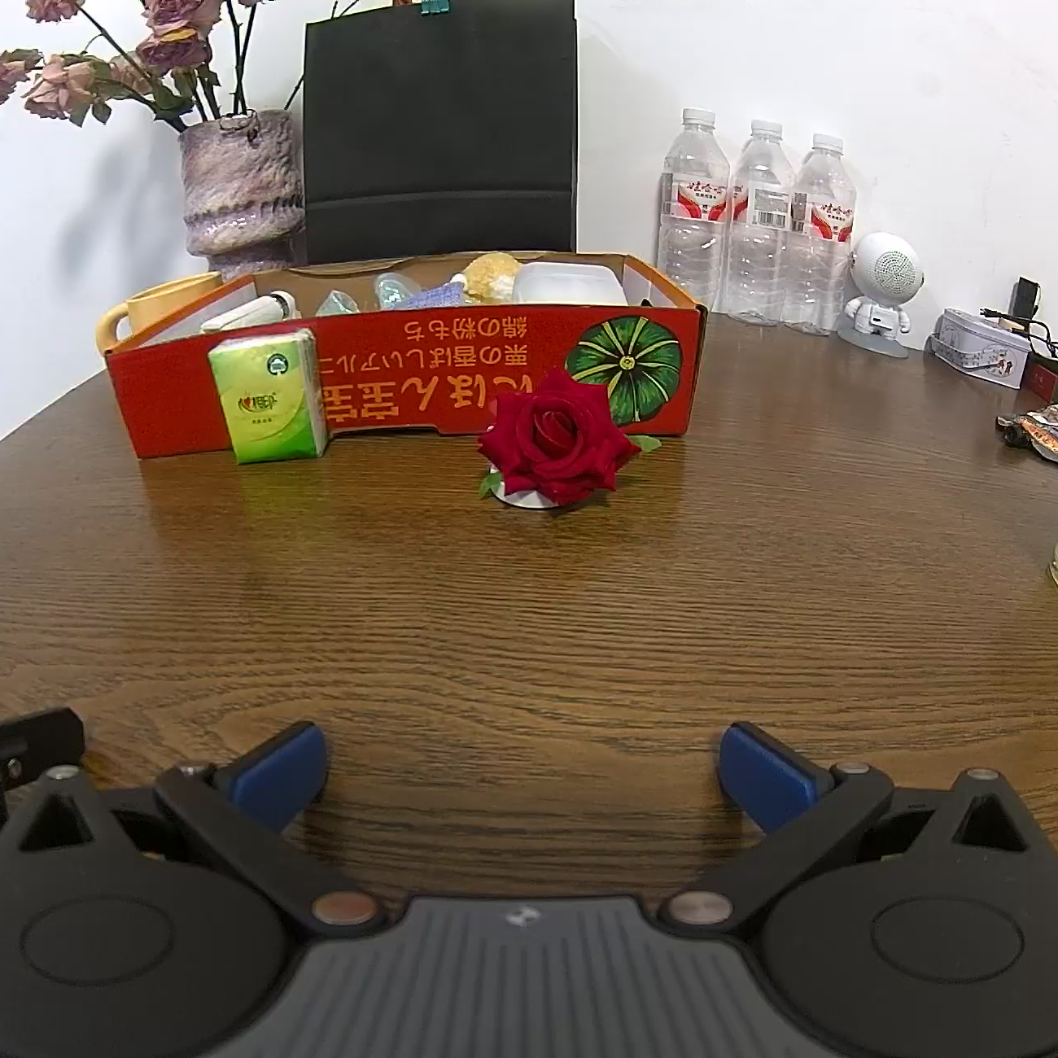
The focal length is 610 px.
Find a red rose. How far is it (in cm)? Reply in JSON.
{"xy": [554, 439], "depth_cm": 23.1}
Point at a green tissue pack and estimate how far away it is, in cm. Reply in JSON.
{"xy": [269, 387], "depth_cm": 26.3}
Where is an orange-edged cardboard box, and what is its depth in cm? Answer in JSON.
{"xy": [391, 369], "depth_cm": 28.1}
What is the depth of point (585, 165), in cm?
51.7
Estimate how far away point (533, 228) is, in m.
0.47
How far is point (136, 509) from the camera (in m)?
0.26
